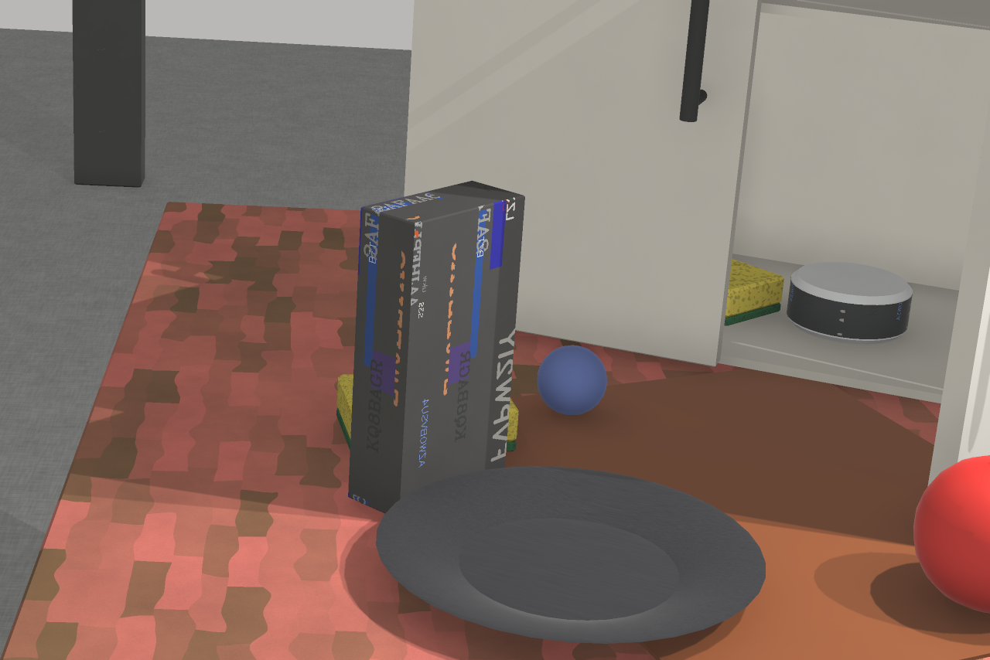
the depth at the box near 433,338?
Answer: 94.8 cm
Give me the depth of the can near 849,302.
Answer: 125.1 cm
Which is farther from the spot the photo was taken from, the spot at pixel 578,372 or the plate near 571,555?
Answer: The spot at pixel 578,372
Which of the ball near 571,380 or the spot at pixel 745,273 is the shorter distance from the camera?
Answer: The ball near 571,380
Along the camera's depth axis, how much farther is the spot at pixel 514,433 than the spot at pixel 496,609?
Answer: 19.8 cm
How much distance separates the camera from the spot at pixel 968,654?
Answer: 87.1 cm
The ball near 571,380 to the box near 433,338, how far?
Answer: 17.0 cm
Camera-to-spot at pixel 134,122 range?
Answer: 385.1 cm
